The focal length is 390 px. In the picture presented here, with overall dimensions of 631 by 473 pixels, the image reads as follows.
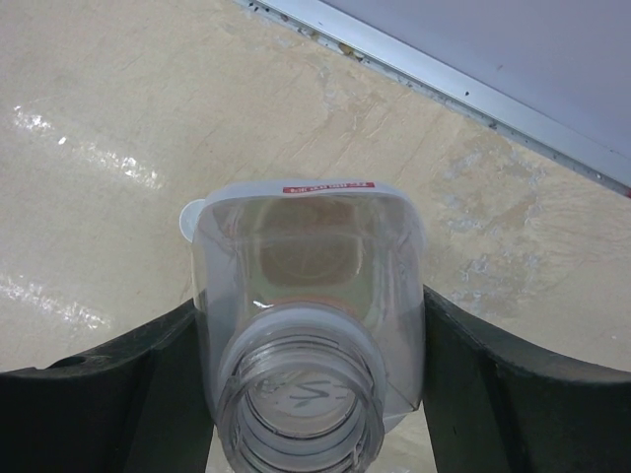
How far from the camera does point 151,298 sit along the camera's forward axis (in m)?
0.28

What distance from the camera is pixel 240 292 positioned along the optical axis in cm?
11.7

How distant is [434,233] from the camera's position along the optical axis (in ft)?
0.97

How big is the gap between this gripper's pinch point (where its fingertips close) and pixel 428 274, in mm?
168

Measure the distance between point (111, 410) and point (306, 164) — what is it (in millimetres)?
236

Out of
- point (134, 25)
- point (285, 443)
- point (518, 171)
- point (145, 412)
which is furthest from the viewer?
point (518, 171)

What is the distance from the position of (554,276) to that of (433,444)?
247mm

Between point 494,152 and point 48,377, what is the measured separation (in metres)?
0.31

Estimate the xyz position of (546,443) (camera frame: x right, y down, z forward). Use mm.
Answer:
(35, 32, 60)

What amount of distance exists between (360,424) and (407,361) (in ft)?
0.08

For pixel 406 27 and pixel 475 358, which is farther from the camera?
pixel 406 27

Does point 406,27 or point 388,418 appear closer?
point 388,418

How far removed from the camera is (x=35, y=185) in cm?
26.4

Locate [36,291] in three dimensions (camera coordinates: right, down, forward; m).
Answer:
(-0.200, 0.034, 0.268)

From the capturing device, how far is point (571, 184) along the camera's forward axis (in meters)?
0.30

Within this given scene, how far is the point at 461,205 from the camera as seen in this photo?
11.65 inches

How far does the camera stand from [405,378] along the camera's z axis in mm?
119

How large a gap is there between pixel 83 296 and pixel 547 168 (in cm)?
36.0

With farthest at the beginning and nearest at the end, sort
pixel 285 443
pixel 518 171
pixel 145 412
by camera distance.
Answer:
pixel 518 171 → pixel 285 443 → pixel 145 412

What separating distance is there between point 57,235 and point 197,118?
127 millimetres

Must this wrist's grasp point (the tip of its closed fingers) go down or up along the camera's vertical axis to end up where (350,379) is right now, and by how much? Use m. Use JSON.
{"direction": "down", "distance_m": 0.018}

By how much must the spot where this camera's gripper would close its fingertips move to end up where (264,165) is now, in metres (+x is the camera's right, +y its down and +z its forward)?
(-0.041, -0.074, 0.130)

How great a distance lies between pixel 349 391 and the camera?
0.347 ft

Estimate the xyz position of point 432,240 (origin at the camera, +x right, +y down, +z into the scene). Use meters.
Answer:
(0.083, -0.001, 0.295)

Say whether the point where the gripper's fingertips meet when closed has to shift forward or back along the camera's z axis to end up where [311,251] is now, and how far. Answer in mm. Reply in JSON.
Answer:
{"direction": "back", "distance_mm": 31}

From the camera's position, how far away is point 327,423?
0.346 ft

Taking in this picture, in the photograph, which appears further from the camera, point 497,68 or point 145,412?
point 497,68
